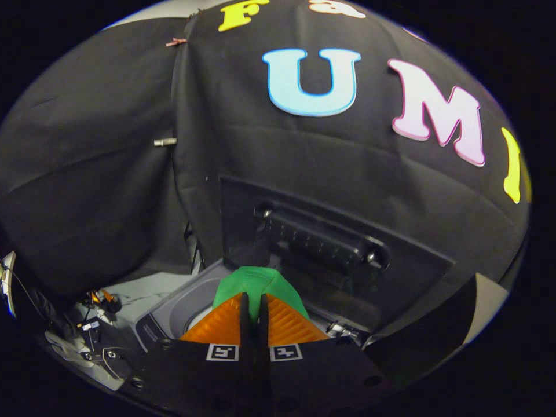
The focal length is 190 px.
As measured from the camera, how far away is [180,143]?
746 mm

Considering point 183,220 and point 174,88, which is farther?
point 183,220

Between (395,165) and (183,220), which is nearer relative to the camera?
(395,165)

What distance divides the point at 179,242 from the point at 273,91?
100.3 cm

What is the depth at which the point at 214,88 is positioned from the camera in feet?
1.934

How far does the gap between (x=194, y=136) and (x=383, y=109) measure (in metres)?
0.749

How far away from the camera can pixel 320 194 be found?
0.605m

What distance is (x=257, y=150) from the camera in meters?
0.640

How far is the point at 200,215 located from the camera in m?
0.923

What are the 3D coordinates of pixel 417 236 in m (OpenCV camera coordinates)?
(0.461, 0.096, 0.492)

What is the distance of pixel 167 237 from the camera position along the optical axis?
93.4 centimetres

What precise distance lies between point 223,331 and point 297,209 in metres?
0.213

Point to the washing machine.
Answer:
(171, 315)

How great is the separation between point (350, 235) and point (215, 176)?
0.685 meters

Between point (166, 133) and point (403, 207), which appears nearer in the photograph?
point (403, 207)

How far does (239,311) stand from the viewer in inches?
4.13

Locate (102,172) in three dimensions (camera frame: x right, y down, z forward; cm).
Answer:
(-72.8, -18.9, 52.9)

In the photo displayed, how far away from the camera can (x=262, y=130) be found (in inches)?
23.50
